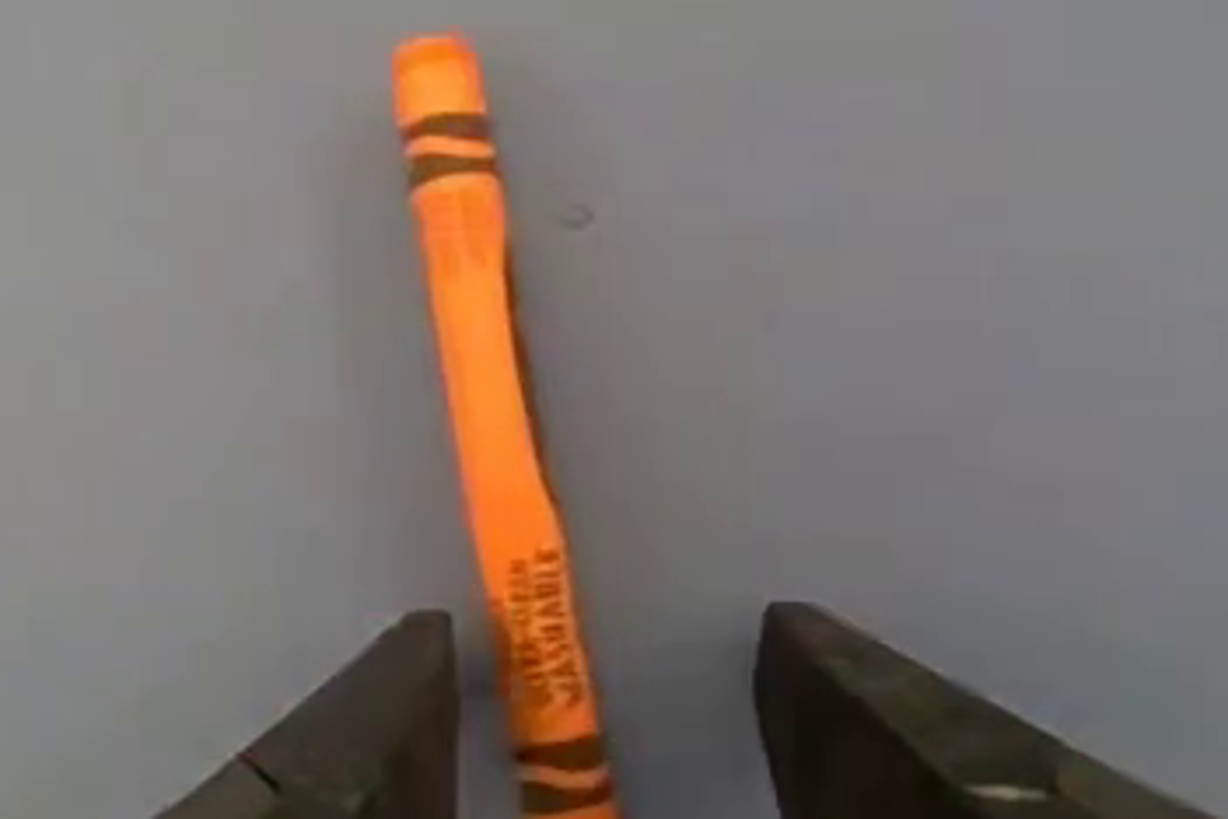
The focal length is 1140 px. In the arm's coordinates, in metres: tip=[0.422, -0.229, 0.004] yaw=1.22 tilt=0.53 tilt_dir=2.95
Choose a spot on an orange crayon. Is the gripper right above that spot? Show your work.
Orange crayon: pixel (568, 806)
Going straight down, the gripper lands at: (607, 680)
Gap right in the picture ≈ -0.003 m
Gap up in the picture ≈ -0.012 m
Picture right, in the arm's axes = (cos(yaw), sin(yaw)) = (cos(1.22), sin(1.22)) = (0.344, 0.939)
Picture up, in the arm's axes = (-sin(yaw), cos(yaw)) = (-0.939, 0.344)
Move = gap right × picture right + gap up × picture up = -0.003 × (0.344, 0.939) + (-0.012) × (-0.939, 0.344) = (0.010, -0.007) m
New position = tip + move = (0.422, -0.229) + (0.010, -0.007) = (0.432, -0.236) m
Length of the move = √(0.010² + (-0.007)²) = 0.012 m
Lined up (within 0.02 m)? 0.012 < 0.02, so yes
